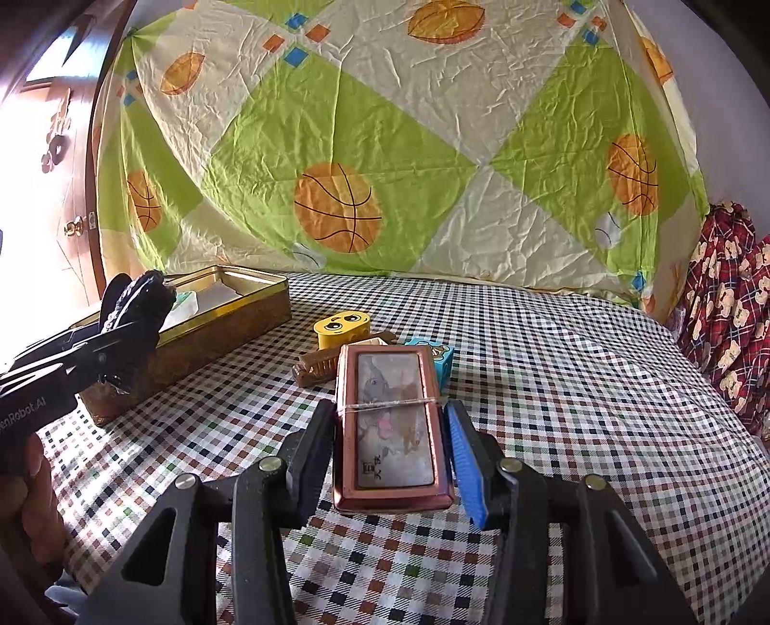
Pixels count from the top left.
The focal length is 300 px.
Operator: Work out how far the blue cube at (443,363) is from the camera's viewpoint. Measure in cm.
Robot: 22 cm.
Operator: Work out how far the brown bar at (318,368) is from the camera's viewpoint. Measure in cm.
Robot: 24 cm.
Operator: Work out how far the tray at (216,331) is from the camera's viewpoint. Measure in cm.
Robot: 26 cm.
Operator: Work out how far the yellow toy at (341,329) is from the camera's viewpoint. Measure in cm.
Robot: 27 cm.
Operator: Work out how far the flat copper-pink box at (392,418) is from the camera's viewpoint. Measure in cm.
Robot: 11 cm.
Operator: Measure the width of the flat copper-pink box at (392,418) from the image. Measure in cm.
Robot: 4 cm.
